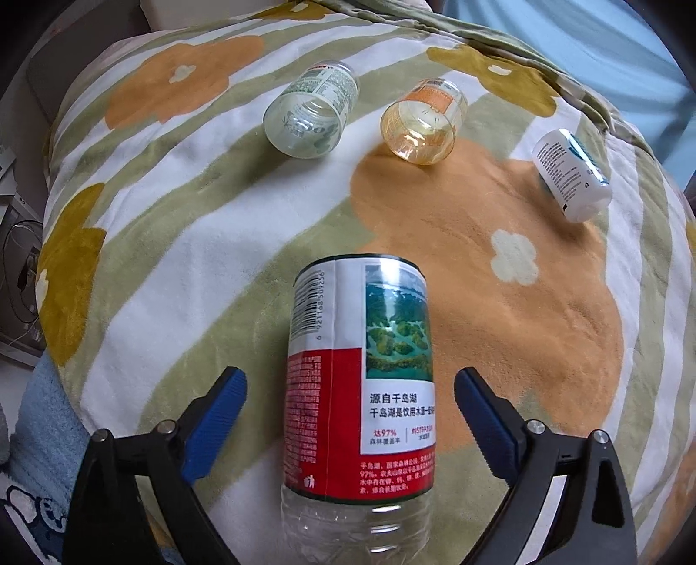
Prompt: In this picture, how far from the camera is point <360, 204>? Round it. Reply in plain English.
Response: Along the camera's viewing axis, point <360, 204> is 0.18 m out.

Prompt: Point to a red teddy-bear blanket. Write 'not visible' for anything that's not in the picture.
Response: not visible

